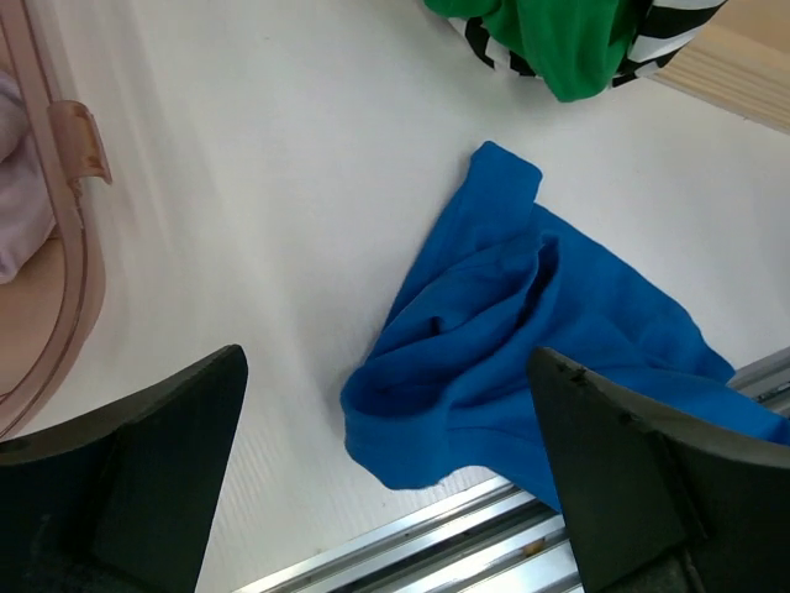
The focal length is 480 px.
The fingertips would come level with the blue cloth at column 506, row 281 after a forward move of 5 inches.
